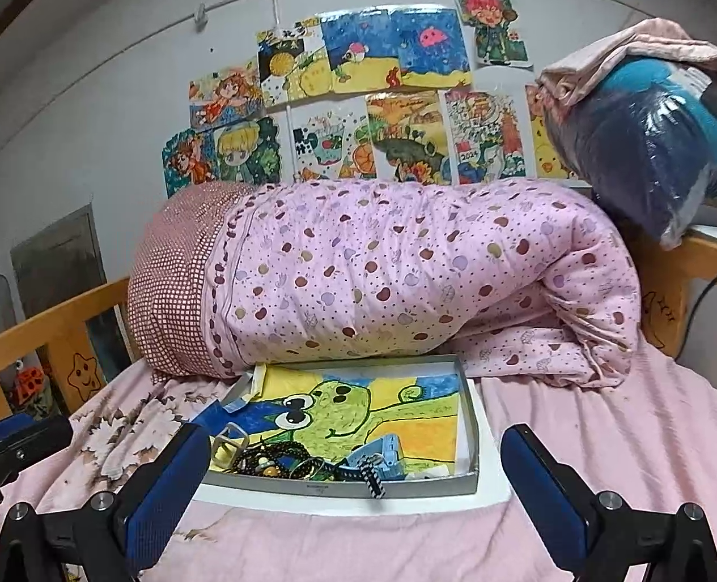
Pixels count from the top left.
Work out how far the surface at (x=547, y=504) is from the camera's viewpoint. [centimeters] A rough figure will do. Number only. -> 7
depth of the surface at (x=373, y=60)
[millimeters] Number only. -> 1042
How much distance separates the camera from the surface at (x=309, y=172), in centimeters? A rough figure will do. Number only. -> 117
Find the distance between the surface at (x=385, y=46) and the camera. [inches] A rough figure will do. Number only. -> 40
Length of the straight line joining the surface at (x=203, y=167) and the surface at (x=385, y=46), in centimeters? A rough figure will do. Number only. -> 80
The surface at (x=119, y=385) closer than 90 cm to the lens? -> yes
